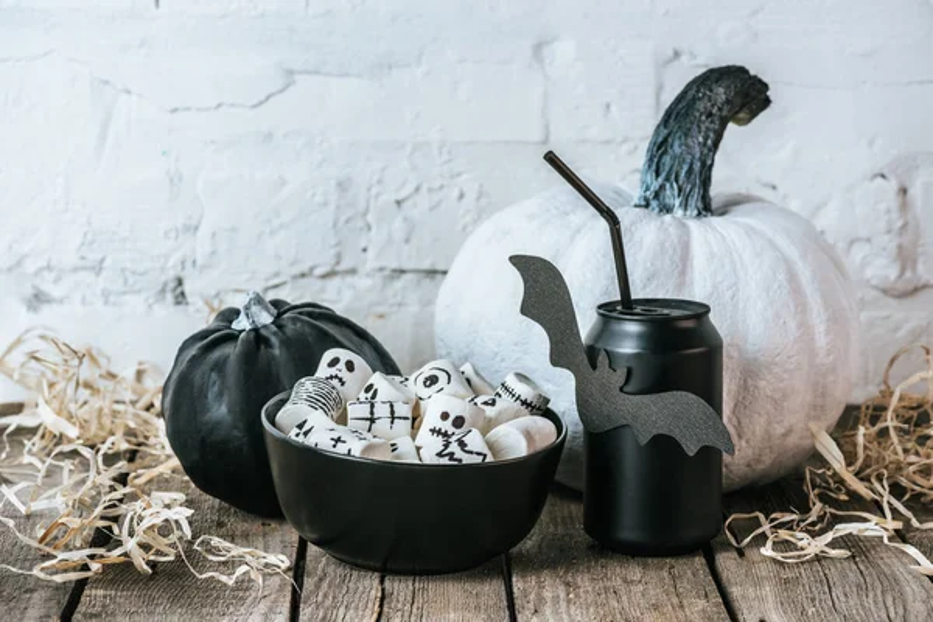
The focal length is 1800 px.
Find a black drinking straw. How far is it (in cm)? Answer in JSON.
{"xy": [607, 216], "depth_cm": 87.5}
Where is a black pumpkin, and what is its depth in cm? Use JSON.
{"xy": [246, 386], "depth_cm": 91.7}
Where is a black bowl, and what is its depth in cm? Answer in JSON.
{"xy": [409, 504], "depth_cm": 81.9}
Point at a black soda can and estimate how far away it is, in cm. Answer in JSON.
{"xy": [661, 467], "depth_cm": 85.5}
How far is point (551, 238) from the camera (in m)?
0.953
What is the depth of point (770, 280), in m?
0.925
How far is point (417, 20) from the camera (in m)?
1.115
